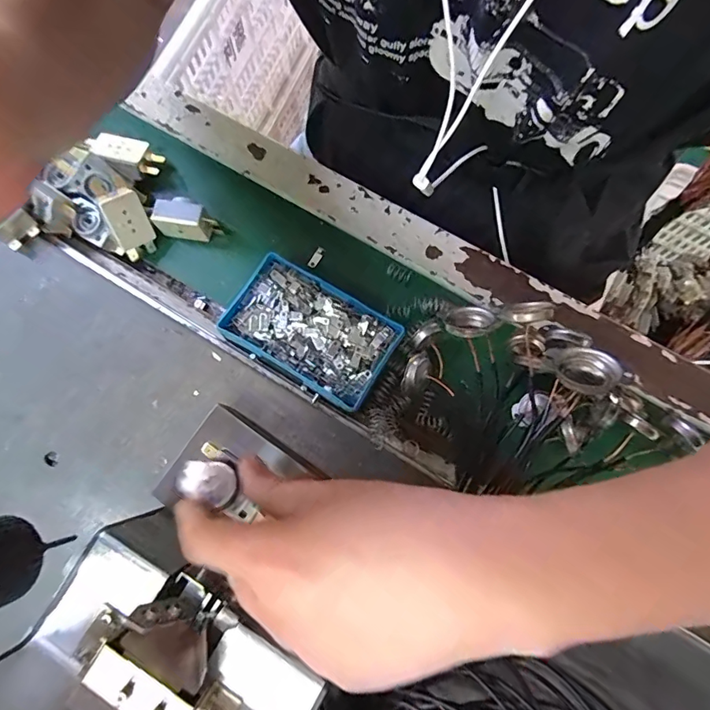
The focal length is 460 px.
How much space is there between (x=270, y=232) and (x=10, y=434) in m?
0.23

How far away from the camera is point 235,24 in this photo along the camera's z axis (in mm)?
665

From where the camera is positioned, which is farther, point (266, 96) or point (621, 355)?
point (266, 96)

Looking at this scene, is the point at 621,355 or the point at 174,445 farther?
the point at 621,355

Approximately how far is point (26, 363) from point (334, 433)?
20.9cm

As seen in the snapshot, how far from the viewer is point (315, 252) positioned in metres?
0.36

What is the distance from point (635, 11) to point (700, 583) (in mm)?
220

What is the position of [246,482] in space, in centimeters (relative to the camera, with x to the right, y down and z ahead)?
(-5.2, 6.1, 21.9)

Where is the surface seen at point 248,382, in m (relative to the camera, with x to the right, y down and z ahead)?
(-0.072, 0.018, 0.309)

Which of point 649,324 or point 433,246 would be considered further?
point 649,324

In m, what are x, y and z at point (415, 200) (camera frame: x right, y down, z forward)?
(0.049, -0.126, 0.378)

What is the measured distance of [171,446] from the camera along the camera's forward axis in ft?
0.98

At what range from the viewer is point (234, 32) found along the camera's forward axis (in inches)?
26.46

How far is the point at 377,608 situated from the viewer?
0.17m

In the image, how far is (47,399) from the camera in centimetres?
30.2

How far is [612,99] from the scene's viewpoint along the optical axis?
22.7cm

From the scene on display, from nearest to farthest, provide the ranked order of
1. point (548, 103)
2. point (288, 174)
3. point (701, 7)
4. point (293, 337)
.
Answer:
1. point (701, 7)
2. point (548, 103)
3. point (293, 337)
4. point (288, 174)

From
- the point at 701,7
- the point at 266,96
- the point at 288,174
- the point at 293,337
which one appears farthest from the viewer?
the point at 266,96

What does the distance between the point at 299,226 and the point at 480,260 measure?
0.14 metres

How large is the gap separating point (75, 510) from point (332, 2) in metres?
0.35

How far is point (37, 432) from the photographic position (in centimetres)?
30.0

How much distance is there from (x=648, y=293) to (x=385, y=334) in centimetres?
69.8

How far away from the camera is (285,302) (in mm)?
330
